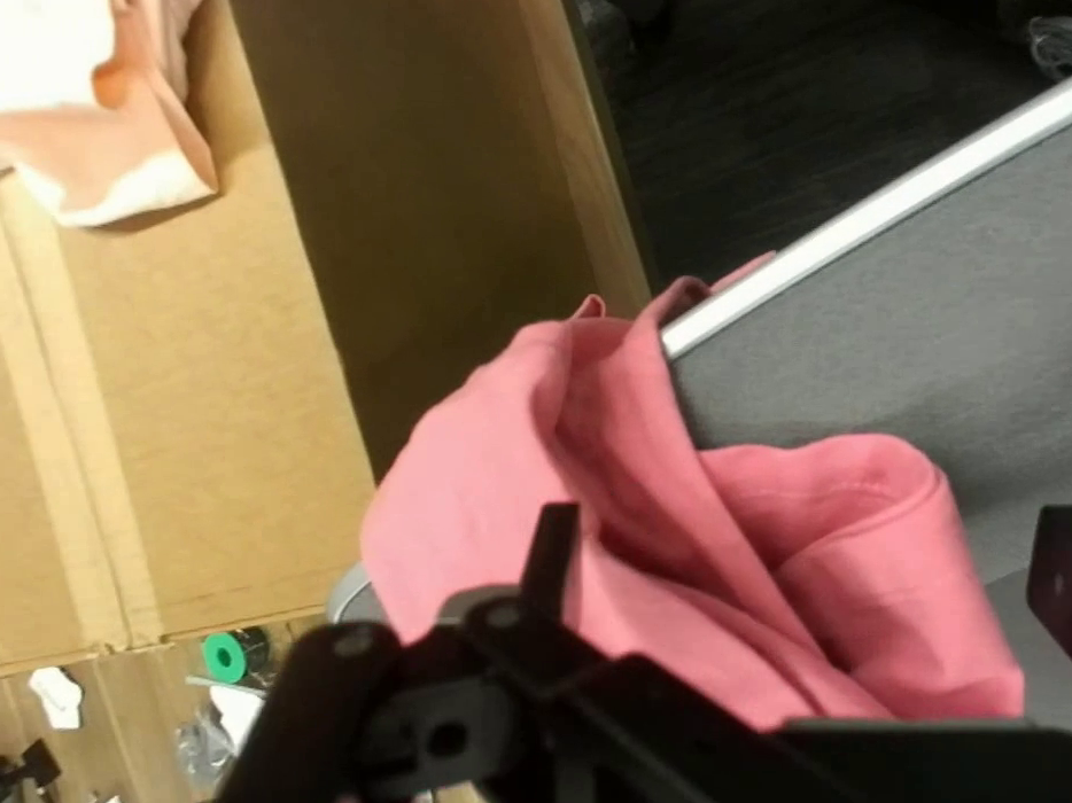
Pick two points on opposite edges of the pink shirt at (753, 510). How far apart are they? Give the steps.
Physical size ≈ 14.3 cm
Edge pixels: (417, 427), (972, 565)
Apparent size = √((972 − 417)² + (565 − 427)²) = 572 px
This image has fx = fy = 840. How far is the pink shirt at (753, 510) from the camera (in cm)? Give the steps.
Depth = focal length × physical size / apparent size = 840 × 14.3 / 572 = 21.0 cm
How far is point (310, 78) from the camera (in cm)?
37.4
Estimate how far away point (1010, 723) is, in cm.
9.8
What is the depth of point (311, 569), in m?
0.37
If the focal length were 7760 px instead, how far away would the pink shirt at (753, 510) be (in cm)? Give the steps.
Depth = focal length × physical size / apparent size = 7760 × 14.3 / 572 = 194.0 cm
